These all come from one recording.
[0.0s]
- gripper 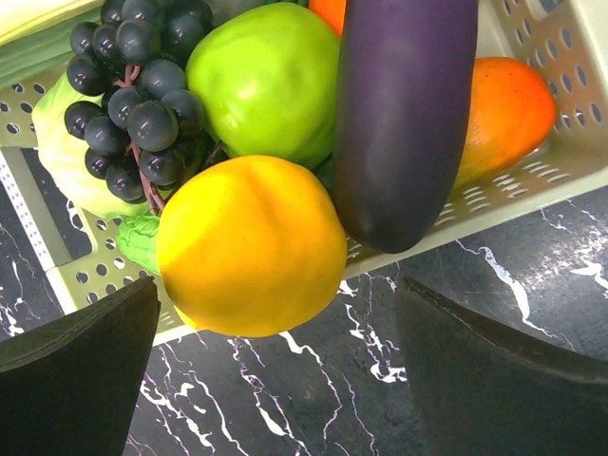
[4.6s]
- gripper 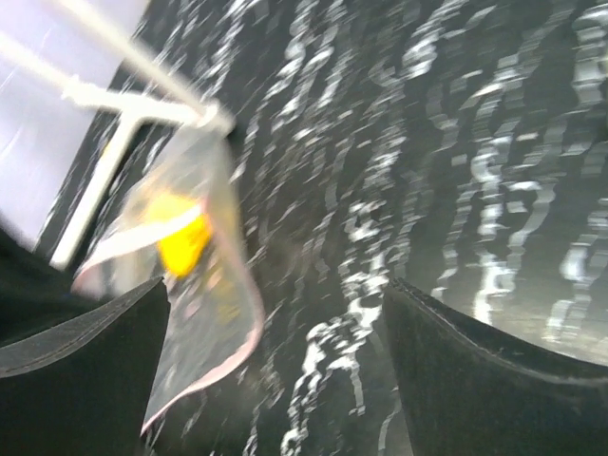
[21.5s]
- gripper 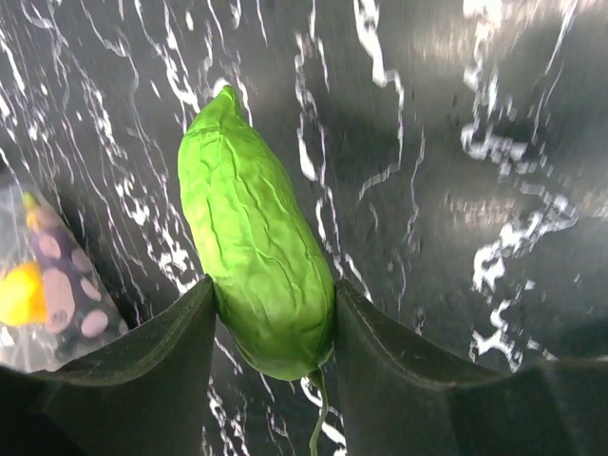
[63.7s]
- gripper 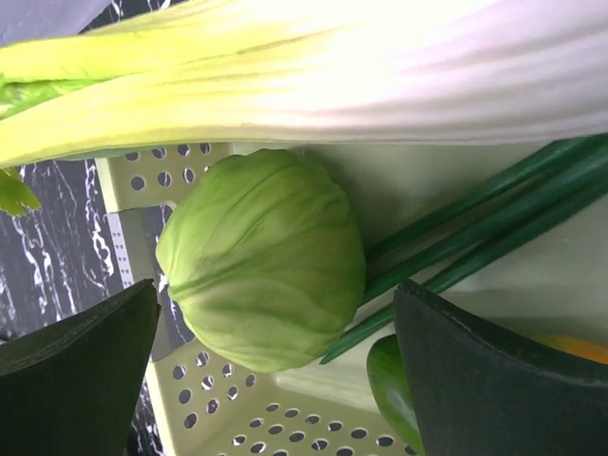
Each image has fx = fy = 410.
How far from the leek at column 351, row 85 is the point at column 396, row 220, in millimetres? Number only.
113

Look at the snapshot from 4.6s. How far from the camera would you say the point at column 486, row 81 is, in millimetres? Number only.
416

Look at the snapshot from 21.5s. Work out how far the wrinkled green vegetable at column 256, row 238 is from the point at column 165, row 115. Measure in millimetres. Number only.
215

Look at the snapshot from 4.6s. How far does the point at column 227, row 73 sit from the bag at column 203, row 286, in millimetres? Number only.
327

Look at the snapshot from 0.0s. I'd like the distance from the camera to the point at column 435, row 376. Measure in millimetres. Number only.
111

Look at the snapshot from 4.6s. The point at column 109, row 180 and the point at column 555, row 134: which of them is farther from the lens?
point at column 109, row 180

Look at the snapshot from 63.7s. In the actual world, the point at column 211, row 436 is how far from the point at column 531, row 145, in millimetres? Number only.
213

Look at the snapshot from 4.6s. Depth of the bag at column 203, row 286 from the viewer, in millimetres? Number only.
448

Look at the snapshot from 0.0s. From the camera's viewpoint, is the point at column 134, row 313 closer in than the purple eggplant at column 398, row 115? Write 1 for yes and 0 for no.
1

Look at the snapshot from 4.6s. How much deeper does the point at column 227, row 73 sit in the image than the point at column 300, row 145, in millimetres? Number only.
103

